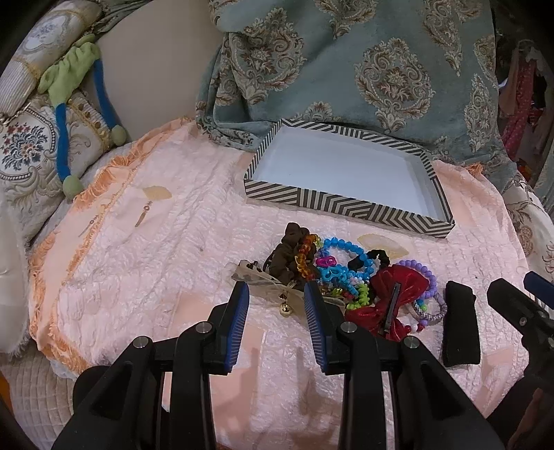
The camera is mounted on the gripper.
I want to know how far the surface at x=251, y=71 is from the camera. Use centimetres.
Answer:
approximately 35.2 cm
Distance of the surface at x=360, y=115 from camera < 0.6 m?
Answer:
yes
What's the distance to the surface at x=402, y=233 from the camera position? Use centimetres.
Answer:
approximately 27.5 cm
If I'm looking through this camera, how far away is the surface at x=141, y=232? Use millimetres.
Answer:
approximately 271 mm
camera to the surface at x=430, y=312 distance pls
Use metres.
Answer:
approximately 0.192 m
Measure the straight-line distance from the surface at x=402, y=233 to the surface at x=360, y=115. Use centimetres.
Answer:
approximately 28.9 cm
